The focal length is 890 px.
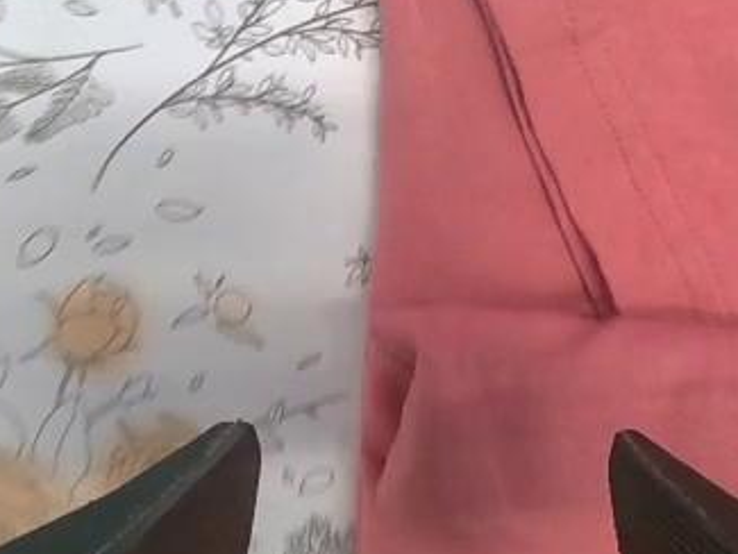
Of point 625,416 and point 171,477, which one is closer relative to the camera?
point 171,477

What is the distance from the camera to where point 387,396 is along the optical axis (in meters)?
0.195

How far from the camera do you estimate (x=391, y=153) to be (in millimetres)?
192

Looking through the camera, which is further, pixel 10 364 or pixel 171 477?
pixel 10 364

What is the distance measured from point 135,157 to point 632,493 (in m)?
0.123

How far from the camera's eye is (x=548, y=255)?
0.637 feet

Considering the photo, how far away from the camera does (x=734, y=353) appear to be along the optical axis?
193 mm

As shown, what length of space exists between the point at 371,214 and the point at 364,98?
24 mm

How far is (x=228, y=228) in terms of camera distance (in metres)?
0.195

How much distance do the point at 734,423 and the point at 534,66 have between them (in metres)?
0.091

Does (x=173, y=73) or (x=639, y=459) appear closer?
(x=639, y=459)

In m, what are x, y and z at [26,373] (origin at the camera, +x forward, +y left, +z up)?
(0.198, 0.074, -0.021)

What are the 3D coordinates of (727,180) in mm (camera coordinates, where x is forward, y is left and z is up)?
(193, -79, 21)

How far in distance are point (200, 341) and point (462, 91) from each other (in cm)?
7.8

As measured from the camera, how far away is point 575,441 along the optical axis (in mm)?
196

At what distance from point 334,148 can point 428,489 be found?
0.077 metres

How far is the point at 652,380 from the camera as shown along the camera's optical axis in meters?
0.193

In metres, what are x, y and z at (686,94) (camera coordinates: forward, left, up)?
(0.190, -0.069, 0.039)

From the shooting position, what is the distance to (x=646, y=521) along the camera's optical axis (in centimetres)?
12.0

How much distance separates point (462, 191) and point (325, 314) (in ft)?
0.131

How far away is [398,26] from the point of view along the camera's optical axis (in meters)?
0.190
